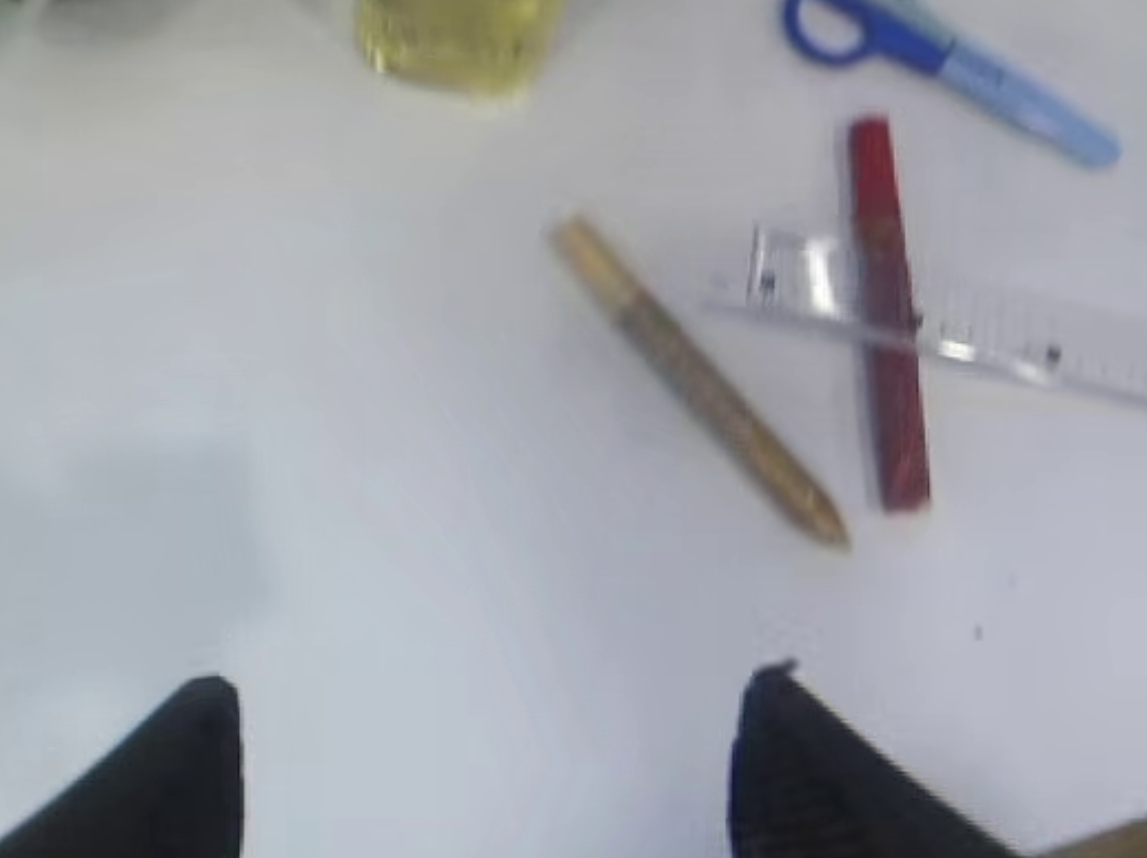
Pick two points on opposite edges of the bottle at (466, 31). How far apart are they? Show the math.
Real size ≈ 5.8 cm
Edge pixels: (358, 31), (553, 31)
Size in pixels = 553 − 358 = 195 px
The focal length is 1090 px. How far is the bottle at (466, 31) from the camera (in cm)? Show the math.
Depth = focal length × real size / size in pixels = 1090 × 5.8 / 195 = 32.4 cm
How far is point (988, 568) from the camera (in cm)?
33.6
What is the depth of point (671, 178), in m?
0.345
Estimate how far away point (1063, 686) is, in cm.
33.3
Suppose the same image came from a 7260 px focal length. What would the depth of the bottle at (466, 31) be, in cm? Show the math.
Depth = focal length × real size / size in pixels = 7260 × 5.8 / 195 = 215.9 cm
